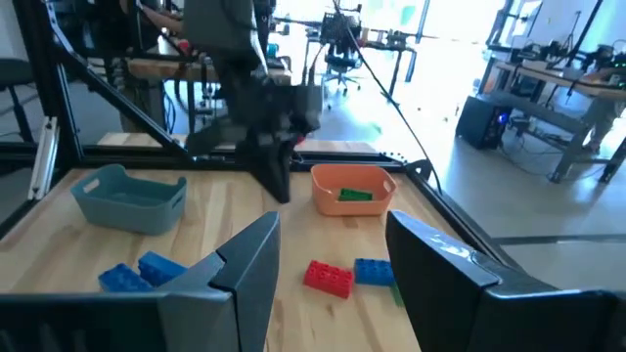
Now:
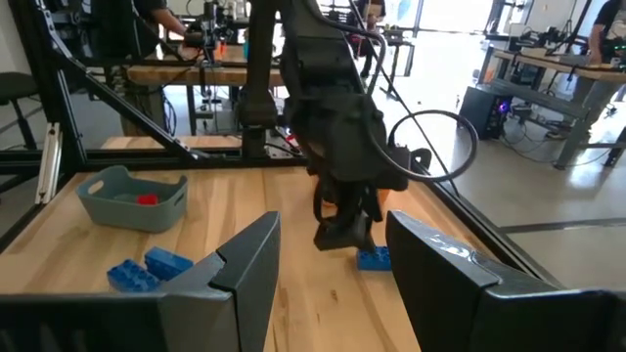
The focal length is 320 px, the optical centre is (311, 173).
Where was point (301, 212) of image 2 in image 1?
[299, 220]
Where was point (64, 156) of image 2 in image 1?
[59, 152]
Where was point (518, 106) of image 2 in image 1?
[517, 117]
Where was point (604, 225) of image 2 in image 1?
[596, 240]
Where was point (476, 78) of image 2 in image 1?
[477, 88]
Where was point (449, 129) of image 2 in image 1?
[447, 137]
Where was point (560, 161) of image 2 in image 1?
[556, 175]
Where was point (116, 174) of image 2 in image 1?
[113, 173]
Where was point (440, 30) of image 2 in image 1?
[443, 38]
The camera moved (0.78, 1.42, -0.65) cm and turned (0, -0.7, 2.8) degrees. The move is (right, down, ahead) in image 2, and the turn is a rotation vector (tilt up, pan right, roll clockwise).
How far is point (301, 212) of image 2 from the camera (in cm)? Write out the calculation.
Same point in image 1: (299, 220)
Lens distortion: small
With the camera's turn undone = (299, 220) rotated by (0, 0.7, -2.8) degrees = (305, 220)
Shift in y = 220 - 212 = 8 px, too small to triangulate
Estimated depth ≈ 57.0 cm
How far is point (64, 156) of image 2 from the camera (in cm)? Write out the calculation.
Same point in image 1: (59, 152)
Lens distortion: small
With the camera's turn undone = (59, 152) rotated by (0, 0.7, -2.8) degrees = (65, 164)
Shift in y = 164 - 156 = 8 px, too small to triangulate
Estimated depth ≈ 60.1 cm
